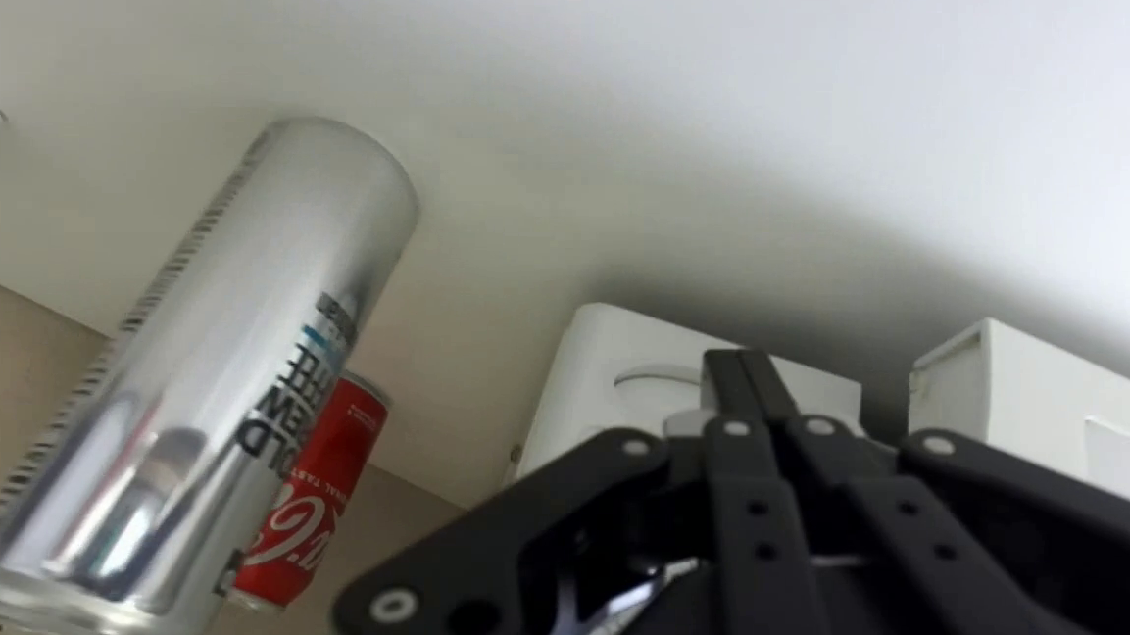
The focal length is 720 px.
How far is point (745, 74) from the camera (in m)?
0.173
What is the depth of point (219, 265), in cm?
19.4
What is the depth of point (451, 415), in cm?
39.8
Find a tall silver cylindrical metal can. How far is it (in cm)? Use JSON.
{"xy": [220, 383], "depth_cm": 18.0}
